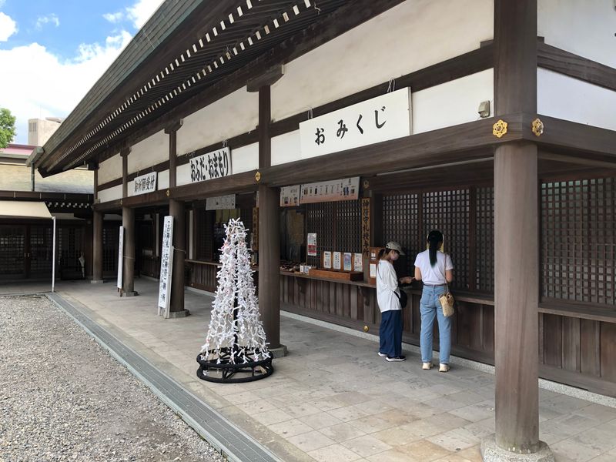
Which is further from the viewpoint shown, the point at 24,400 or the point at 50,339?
the point at 50,339

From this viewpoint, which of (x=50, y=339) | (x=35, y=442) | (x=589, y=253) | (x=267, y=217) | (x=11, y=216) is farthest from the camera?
(x=11, y=216)

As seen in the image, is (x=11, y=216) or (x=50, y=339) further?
(x=11, y=216)

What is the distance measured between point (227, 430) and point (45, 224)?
57.6 feet

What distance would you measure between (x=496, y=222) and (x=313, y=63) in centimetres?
337

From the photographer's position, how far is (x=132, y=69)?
19.9 ft

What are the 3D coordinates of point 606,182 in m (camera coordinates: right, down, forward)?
(3.31, -0.54, 4.95)

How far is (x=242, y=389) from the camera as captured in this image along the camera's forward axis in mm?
5367

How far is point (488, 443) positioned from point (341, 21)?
179 inches

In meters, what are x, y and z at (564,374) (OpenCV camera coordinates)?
(2.99, 1.68, 5.23)

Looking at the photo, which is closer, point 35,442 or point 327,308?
point 35,442

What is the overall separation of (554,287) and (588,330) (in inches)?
25.6

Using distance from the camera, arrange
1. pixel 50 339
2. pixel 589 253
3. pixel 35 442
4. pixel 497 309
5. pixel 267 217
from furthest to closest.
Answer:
pixel 50 339 → pixel 267 217 → pixel 589 253 → pixel 35 442 → pixel 497 309

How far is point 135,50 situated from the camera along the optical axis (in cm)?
578

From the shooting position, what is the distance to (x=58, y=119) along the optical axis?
113 feet

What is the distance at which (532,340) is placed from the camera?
3412 mm

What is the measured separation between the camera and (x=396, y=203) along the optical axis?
7652mm

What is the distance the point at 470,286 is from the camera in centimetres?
643

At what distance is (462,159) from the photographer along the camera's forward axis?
4.36 meters

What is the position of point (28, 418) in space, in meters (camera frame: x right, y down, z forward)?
(-2.95, 1.97, 4.71)

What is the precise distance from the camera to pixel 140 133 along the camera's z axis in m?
11.7

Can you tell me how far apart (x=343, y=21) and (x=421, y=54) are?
4.54 ft

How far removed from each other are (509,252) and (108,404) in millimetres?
4537
